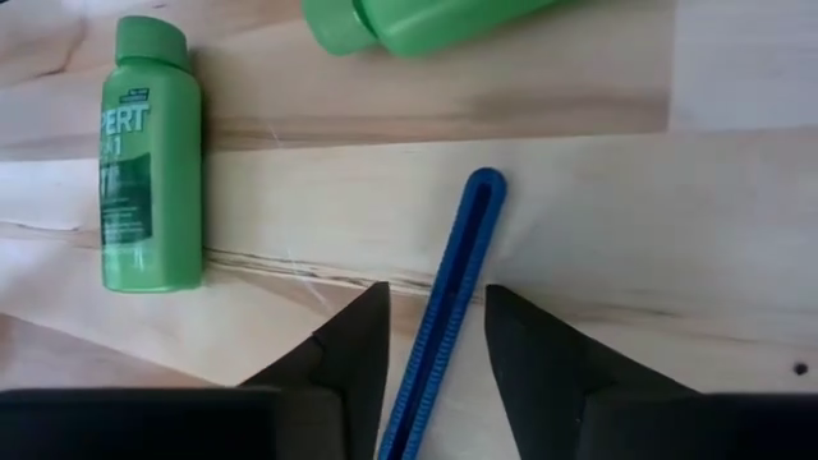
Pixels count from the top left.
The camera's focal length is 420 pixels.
the green bottle at 151,152 L/R of the jaws:
left
the green bottle at 151,152 along-axis offset from the fingertips:
19 millimeters
the blue comb at 450,300 from gripper fingertips:
26 millimeters
